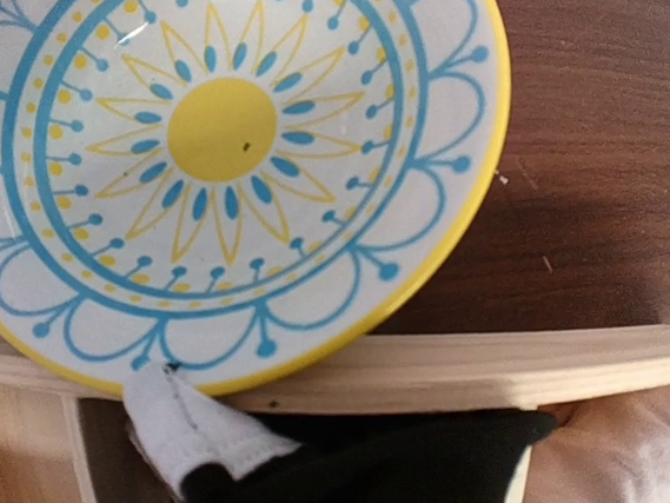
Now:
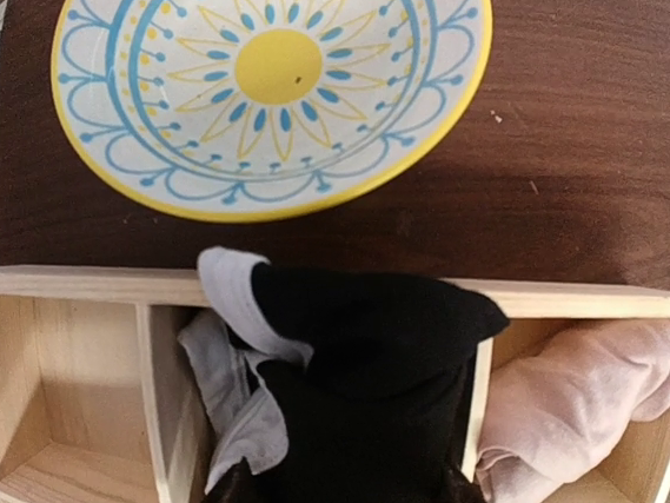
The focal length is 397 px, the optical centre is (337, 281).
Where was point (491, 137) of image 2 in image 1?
[495, 205]
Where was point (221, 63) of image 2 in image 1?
[152, 127]
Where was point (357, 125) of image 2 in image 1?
[322, 211]
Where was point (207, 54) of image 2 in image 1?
[135, 117]
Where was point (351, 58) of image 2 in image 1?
[314, 113]
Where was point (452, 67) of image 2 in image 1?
[453, 141]
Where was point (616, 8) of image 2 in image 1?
[630, 30]
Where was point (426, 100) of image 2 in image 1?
[416, 194]
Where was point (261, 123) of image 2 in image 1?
[202, 208]
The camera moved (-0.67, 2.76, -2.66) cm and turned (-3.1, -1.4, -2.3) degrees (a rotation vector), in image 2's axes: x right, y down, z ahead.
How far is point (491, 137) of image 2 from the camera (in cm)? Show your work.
Same point in image 1: (495, 205)
Lens distortion: too large to triangulate
Depth ≈ 13.7 cm
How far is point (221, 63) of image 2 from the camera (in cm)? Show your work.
Same point in image 1: (152, 127)
Lens distortion: too large to triangulate
Depth ≈ 12.4 cm
